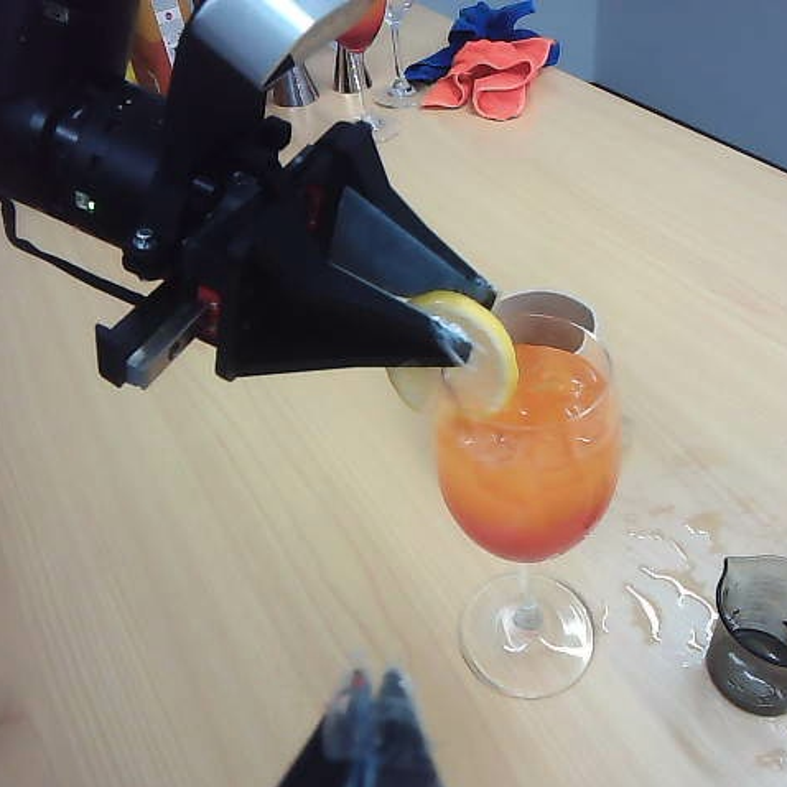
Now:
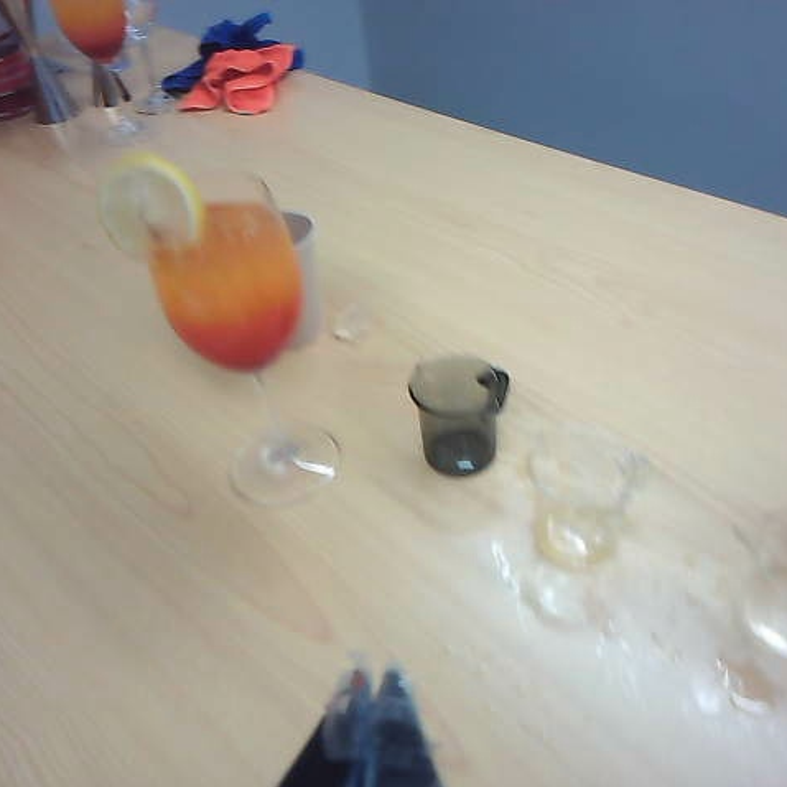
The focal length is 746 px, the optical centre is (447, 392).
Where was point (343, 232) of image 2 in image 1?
[601, 297]
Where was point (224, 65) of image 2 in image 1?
[476, 58]
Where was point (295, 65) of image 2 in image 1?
[549, 61]
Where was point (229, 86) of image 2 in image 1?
[478, 85]
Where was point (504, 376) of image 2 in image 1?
out of view
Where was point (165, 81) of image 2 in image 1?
[409, 70]
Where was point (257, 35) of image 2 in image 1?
[514, 24]
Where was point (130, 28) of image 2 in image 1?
[386, 14]
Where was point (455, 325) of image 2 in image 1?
[743, 460]
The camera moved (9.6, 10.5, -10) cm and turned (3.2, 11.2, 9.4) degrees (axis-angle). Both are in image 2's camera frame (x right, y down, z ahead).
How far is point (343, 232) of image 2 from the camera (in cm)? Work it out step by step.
In image 1: (601, 297)
Lens distortion: small
With the camera's turn undone = (601, 297) rotated by (-3.2, -11.2, -9.4) degrees = (440, 329)
Parallax in x = 440 - 343 = 97 px
Pixels from centre = 440 - 447 = -7 px
Depth = (focal length * move right - pixels from centre * move ahead) / parallax = (746 * 9.6 - (-7) * (-10)) / 97 = (7161.6 - 70) / 97 = 7091.6 / 97 = 73.1 cm
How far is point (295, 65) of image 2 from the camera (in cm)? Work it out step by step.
In image 1: (549, 61)
Lens distortion: small
With the camera's turn undone = (549, 61) rotated by (-3.2, -11.2, -9.4) degrees = (352, 110)
Parallax in x = 352 - 295 = 57 px
Pixels from centre = 352 - 447 = -95 px
Depth = (focal length * move right - pixels from centre * move ahead) / parallax = (746 * 9.6 - (-95) * (-10)) / 57 = (7161.6 - 950) / 57 = 6211.6 / 57 = 109.0 cm
